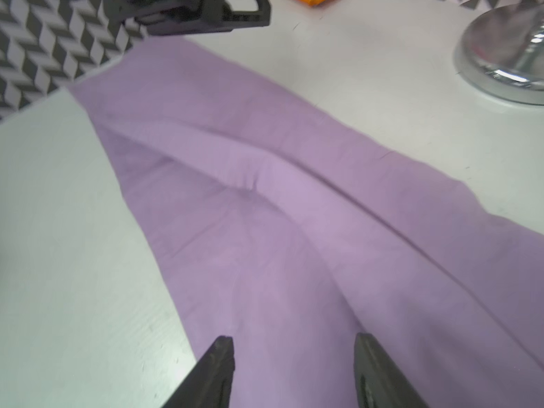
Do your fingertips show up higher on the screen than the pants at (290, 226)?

no

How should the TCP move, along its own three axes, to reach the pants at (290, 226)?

right by 0.5 in, down by 0.8 in, forward by 4.6 in

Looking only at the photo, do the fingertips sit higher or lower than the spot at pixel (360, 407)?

higher

